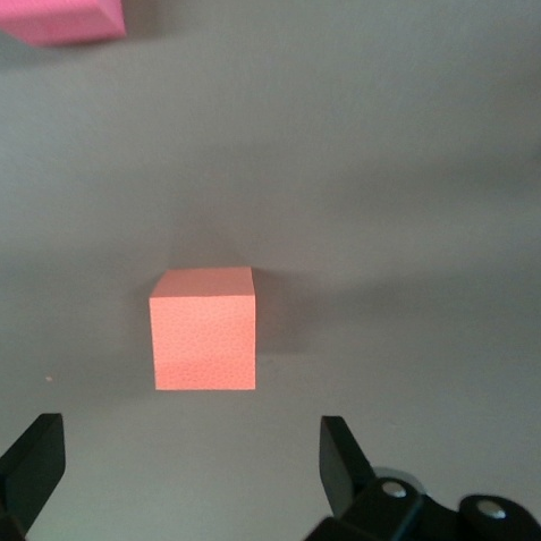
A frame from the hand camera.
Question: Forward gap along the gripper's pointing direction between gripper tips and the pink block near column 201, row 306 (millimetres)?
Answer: About 82 millimeters.

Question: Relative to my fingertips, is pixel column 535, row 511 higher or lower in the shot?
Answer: Lower.

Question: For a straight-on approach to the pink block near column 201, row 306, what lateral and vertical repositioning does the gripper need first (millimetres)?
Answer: Right: 0 millimeters, up: 38 millimeters.

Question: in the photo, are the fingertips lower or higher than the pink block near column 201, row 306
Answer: Lower.

